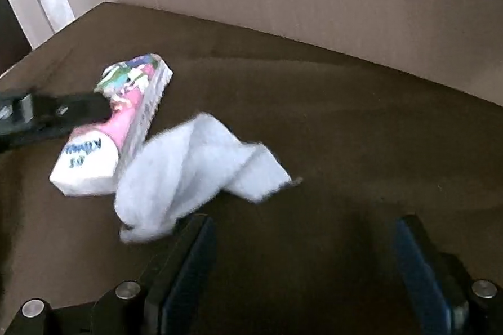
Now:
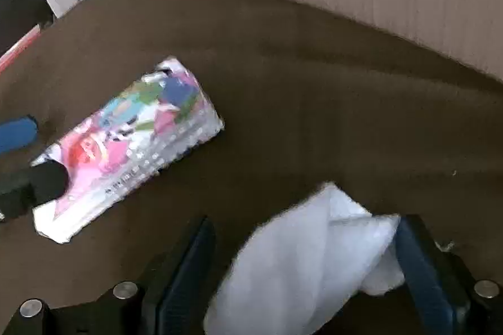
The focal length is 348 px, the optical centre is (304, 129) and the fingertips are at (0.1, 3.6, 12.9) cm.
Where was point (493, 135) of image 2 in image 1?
[344, 90]
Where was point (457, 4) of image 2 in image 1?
[322, 7]
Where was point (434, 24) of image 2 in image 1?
[312, 27]
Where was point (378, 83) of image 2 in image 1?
[265, 67]
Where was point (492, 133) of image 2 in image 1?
[344, 88]
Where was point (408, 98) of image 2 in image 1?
[284, 73]
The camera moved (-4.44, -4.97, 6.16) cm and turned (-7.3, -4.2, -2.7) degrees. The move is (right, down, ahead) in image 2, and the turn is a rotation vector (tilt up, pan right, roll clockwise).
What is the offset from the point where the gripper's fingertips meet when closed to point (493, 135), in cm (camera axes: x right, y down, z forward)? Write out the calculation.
Match in image 1: (344, 90)
Lens distortion: too large to triangulate
Depth: about 14.1 cm
Right of the camera: about 8.6 cm
Down from the camera: about 0.2 cm
Offset = (right, down, depth) - fingertips = (8.6, 0.2, 14.1) - (0.1, 3.6, 12.9) = (8.5, -3.4, 1.2) cm
Would closing now pinch that exact spot? no
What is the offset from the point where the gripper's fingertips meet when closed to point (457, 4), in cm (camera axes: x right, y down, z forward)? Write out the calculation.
Match in image 1: (322, 7)
Lens distortion: too large to triangulate
Depth: about 15.2 cm
Right of the camera: about 7.6 cm
Down from the camera: about -6.2 cm
Offset = (right, down, depth) - fingertips = (7.6, -6.2, 15.2) - (0.1, 3.6, 12.9) = (7.5, -9.8, 2.3) cm
Would closing now pinch that exact spot? no
